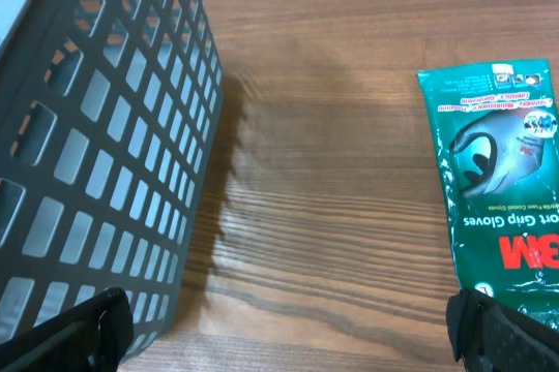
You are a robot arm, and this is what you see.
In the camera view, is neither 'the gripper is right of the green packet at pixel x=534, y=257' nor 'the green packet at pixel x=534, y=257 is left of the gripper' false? No.
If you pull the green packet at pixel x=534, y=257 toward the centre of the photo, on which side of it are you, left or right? Left.
